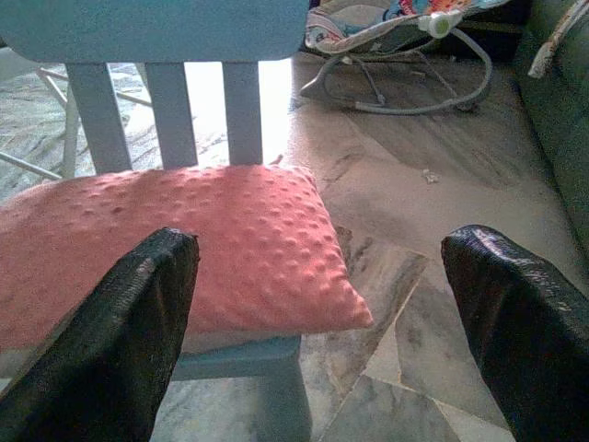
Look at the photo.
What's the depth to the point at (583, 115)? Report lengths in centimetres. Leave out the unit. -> 77.9
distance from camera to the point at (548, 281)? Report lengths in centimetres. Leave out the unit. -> 6.8
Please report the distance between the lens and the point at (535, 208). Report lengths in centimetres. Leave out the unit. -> 88.1
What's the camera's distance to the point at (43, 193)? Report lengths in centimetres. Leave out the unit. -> 39.2
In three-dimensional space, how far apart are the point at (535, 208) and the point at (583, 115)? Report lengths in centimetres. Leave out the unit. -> 22.2
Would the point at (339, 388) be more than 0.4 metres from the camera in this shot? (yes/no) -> Yes.
